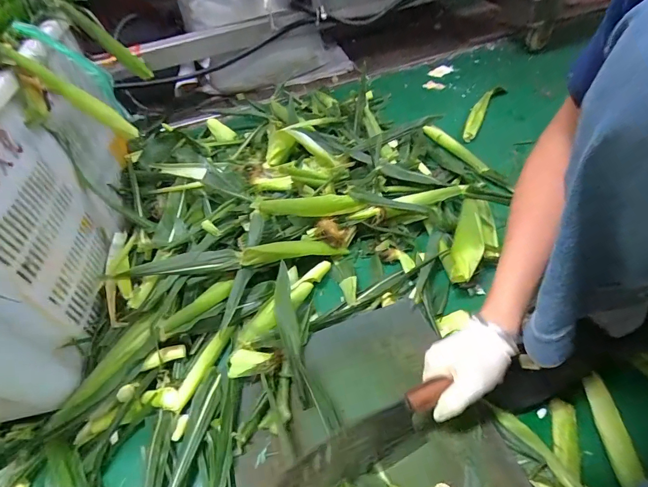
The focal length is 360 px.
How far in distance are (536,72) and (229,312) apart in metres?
1.047

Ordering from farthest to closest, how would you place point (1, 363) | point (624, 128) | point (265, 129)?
1. point (265, 129)
2. point (1, 363)
3. point (624, 128)

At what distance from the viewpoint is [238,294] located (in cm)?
57.8

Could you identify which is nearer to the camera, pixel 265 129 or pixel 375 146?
pixel 375 146

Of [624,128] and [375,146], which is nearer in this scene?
[624,128]

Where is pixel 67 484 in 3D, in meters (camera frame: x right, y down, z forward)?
(-0.301, 0.282, 0.420)

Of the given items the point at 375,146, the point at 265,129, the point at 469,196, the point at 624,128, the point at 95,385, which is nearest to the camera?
the point at 624,128

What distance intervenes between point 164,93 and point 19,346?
0.800m

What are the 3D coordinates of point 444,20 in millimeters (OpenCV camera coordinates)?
(399, -735, 1182)

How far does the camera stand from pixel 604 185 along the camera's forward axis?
21.5 cm

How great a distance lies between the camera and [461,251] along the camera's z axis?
1.835ft

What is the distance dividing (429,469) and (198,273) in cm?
41.7

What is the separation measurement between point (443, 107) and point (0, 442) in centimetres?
109.5

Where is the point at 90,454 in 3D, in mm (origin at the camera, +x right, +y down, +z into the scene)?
(-301, 272, 463)

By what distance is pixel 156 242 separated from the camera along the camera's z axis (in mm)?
602

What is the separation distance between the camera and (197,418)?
489 millimetres

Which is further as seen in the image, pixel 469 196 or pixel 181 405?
pixel 469 196

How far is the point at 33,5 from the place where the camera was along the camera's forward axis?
57.2cm

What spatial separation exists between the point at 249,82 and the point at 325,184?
56.4 centimetres

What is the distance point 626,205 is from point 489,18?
1.194 metres

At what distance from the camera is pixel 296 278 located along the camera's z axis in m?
0.624

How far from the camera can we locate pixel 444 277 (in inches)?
24.13

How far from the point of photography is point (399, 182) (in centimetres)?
70.6
